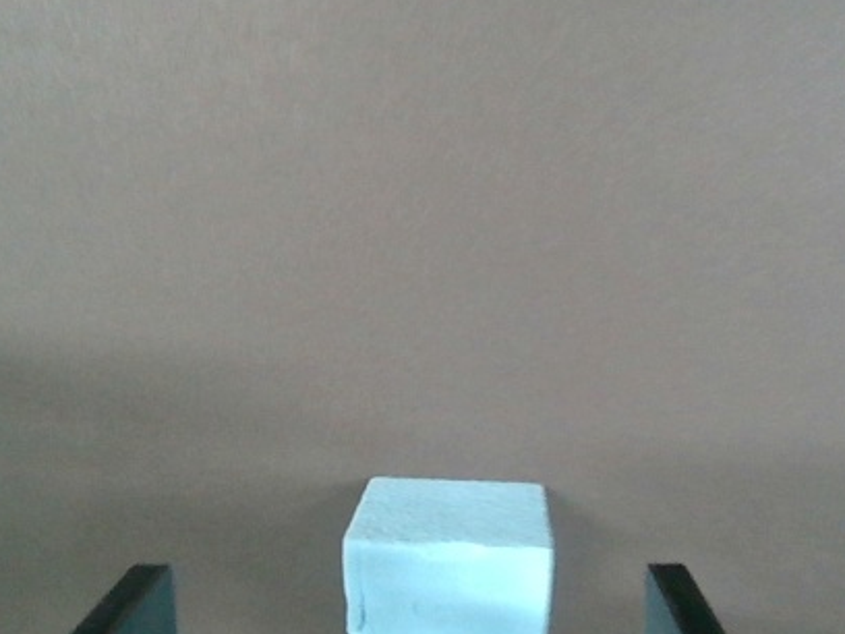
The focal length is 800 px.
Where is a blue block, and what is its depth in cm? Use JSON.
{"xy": [448, 560], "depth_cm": 21.3}
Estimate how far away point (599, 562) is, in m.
0.278
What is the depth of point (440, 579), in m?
0.214
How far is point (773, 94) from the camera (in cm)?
26.2
